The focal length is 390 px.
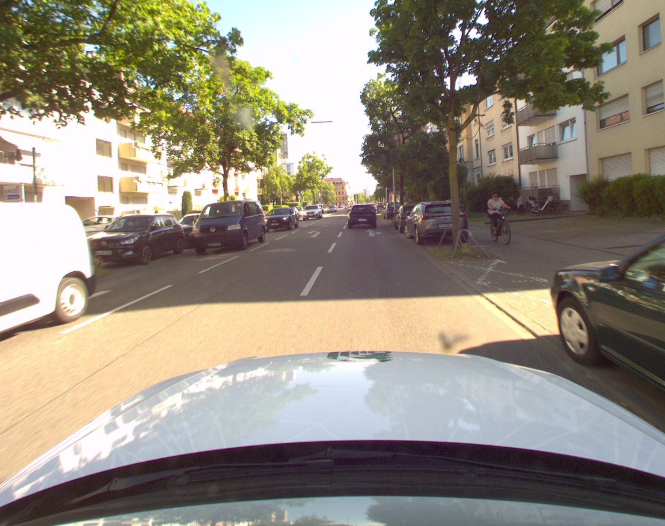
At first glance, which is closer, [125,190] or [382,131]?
[382,131]

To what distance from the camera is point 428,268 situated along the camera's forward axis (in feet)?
30.1

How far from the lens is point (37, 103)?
7.67 meters

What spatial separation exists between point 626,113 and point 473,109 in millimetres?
12653

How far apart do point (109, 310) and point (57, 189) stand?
24178 mm

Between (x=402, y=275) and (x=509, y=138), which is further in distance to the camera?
(x=509, y=138)

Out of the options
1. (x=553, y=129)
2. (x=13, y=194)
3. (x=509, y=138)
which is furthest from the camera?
(x=509, y=138)

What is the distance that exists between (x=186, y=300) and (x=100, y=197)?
92.4 ft

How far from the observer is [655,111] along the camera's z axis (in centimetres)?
1532

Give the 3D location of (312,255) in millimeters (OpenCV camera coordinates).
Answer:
(-582, -270, 12092)

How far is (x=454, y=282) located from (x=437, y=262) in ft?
8.36

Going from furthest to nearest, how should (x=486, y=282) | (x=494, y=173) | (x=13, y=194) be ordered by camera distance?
(x=494, y=173) → (x=13, y=194) → (x=486, y=282)

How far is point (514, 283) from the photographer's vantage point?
7036mm

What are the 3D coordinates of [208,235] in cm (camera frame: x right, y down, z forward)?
(-451, -105, 1457)

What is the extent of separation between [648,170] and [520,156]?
46.2ft

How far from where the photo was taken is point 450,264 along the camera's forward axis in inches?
374

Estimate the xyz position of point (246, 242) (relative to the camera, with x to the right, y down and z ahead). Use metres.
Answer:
(-3.26, -0.83, 15.16)

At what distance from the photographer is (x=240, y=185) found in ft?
203

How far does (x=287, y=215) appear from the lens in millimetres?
26370

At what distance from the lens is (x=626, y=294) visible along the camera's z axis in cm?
291

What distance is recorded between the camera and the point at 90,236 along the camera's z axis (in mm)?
6575

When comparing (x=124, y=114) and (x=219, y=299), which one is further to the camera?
(x=124, y=114)

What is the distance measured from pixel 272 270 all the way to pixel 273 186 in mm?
31155
